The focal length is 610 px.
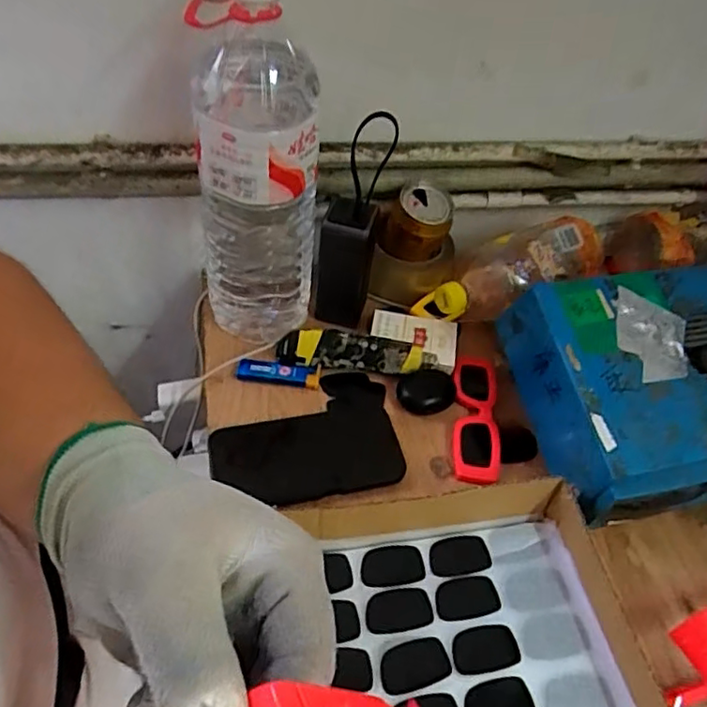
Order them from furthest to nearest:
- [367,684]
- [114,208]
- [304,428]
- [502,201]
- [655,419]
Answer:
[502,201], [114,208], [304,428], [655,419], [367,684]

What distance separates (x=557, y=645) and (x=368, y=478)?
193 millimetres

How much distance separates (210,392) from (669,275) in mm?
450

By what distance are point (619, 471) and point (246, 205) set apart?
36.5cm

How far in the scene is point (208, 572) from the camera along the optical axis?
0.648 feet

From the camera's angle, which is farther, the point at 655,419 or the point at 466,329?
the point at 466,329

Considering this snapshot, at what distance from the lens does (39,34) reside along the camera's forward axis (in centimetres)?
54.1

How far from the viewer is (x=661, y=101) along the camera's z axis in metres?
0.74

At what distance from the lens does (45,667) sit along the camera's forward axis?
0.914ft

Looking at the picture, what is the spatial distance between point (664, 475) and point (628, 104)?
474 mm

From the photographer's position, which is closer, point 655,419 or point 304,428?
point 655,419

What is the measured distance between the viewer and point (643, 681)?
40.6 centimetres

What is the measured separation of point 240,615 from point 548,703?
31.1 centimetres

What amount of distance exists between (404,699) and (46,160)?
0.54m

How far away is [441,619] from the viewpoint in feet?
1.48

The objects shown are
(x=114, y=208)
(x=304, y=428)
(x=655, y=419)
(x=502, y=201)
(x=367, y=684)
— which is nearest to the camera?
(x=367, y=684)

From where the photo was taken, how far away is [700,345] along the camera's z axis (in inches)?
21.30

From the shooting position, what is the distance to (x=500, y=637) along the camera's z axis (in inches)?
17.66

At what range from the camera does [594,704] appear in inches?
16.67

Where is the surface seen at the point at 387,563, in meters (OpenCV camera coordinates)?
(0.027, 0.164, 0.477)

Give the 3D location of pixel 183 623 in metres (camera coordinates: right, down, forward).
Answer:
(-0.051, 0.080, 0.182)

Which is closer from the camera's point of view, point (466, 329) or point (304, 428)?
point (304, 428)

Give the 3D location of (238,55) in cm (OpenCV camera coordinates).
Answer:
(-8.7, -22.6, 46.5)
